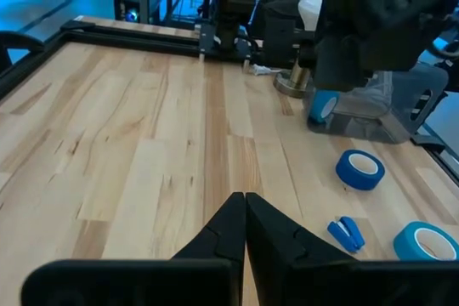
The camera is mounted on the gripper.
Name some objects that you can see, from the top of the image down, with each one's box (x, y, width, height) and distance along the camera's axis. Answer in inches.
clear plastic bin: [303, 63, 145, 81]; 18.2 in
dark blue tape roll: [309, 90, 30, 33]; 17.6 in
dark blue tape roll: [336, 150, 49, 40]; 15.5 in
blue stapler: [327, 217, 38, 35]; 12.3 in

